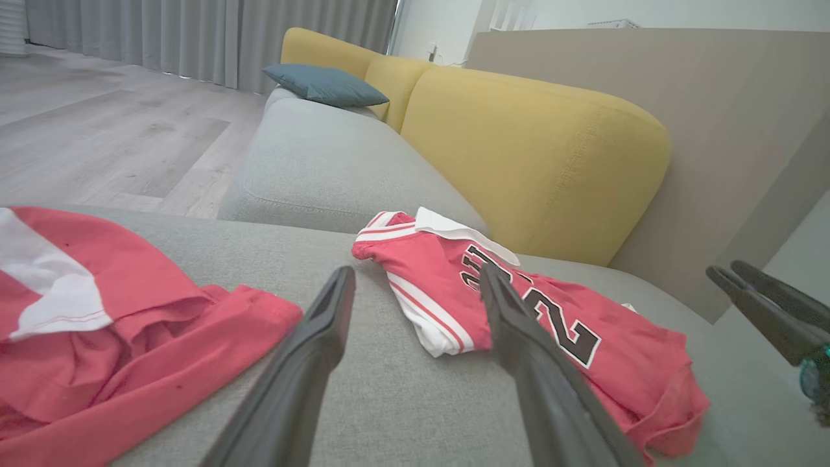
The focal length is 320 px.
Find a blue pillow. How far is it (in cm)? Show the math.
Pixel: (321, 85)
Edge pixels: (262, 69), (388, 100)
Span in the image = √((388 - 262)² + (100 - 69)²) = 130 px
Actual span ≈ 66.1 cm
Depth = focal length · actual span / span in the image = 320 · 66.1 / 130 = 162.7 cm
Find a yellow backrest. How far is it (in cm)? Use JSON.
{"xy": [548, 151], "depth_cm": 66.8}
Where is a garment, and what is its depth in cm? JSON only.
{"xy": [125, 341], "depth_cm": 18.2}
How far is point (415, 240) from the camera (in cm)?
34.6
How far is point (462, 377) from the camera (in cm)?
25.8
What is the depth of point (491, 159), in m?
0.846
